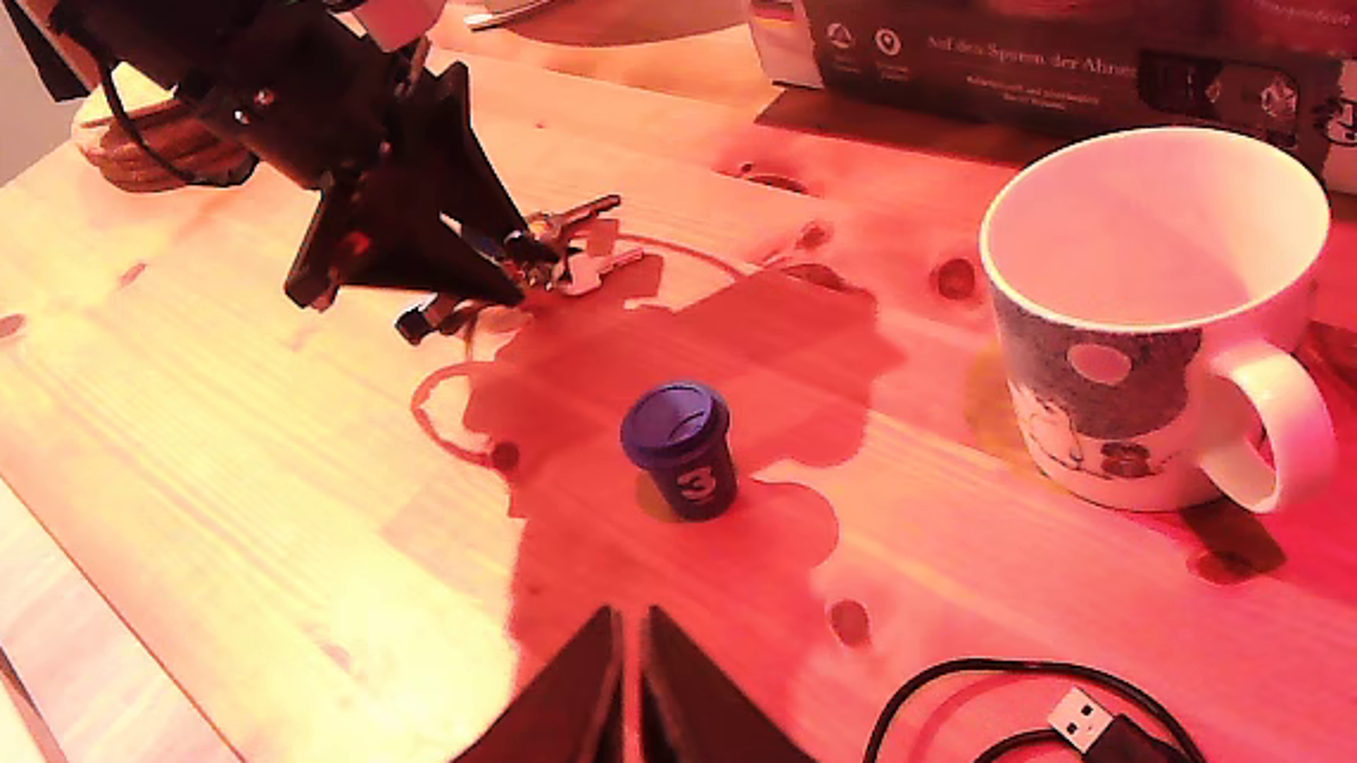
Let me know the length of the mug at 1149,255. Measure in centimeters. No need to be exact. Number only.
11
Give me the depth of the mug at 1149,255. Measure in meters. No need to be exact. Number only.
0.33
